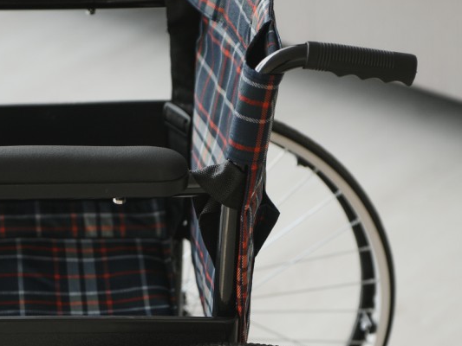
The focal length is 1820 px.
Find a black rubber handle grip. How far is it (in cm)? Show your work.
Pixel: (361, 61)
Endpoints: (307, 54), (417, 70)
Size in pixels = √((417 − 307)² + (70 − 54)²) = 111 px
Real size ≈ 10.0 cm
Distance = focal length × real size ÷ size in pixels = 1820 × 10.0 ÷ 111 = 164.0 cm
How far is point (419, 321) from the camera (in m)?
2.512
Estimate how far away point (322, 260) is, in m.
2.665
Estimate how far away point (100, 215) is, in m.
2.010
